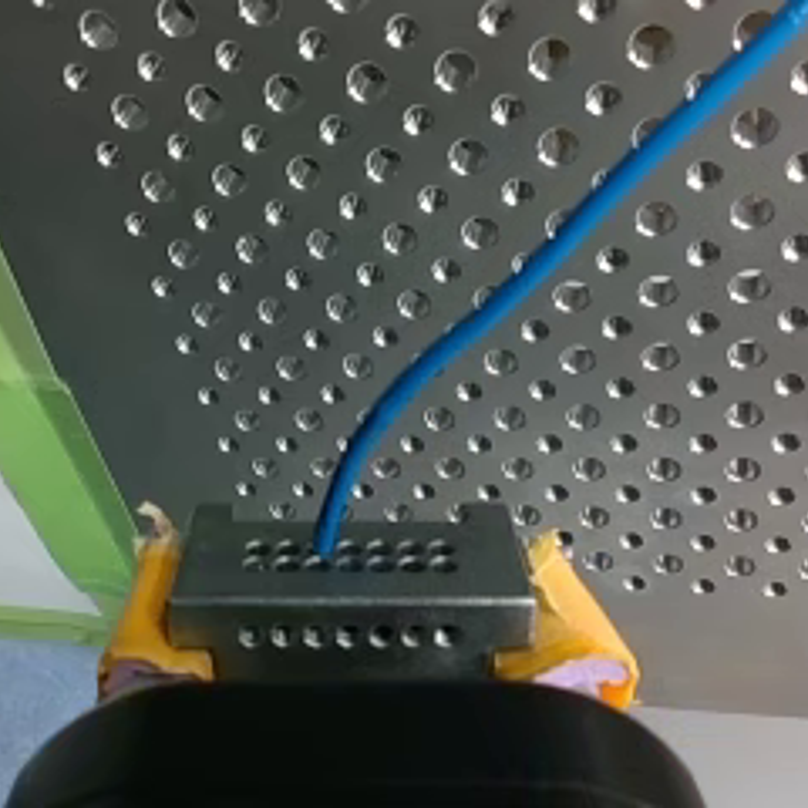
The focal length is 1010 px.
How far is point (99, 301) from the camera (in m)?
0.297
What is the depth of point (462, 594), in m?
0.110
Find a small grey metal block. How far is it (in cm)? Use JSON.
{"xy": [398, 611], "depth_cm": 11.0}
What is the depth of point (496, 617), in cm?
11.0
